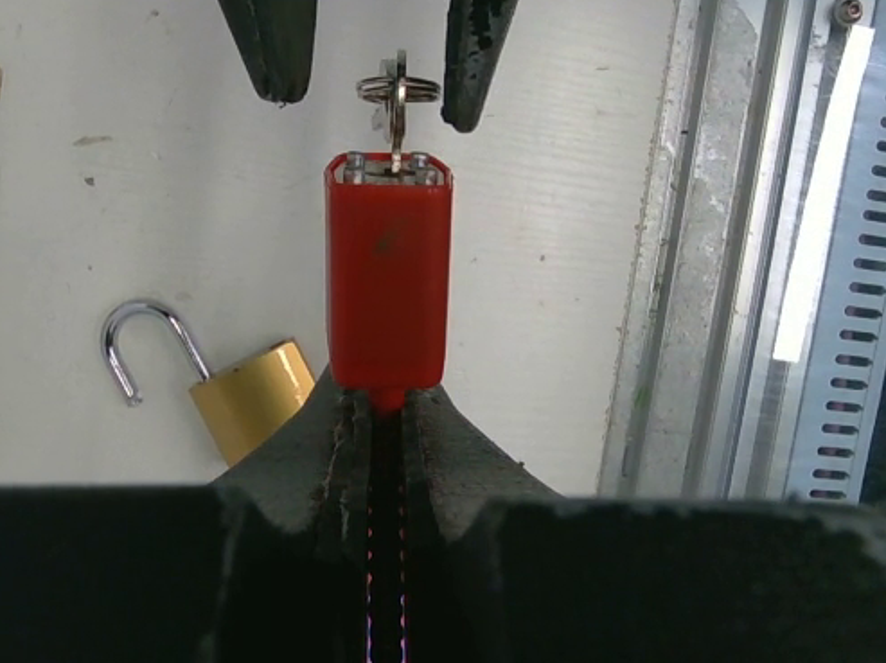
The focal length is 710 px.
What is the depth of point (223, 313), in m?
0.295
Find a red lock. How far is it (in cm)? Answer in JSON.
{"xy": [389, 220], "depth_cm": 9.6}
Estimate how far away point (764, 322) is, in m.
0.316
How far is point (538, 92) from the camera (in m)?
0.296
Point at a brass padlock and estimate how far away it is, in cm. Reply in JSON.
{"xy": [245, 401], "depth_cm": 28.5}
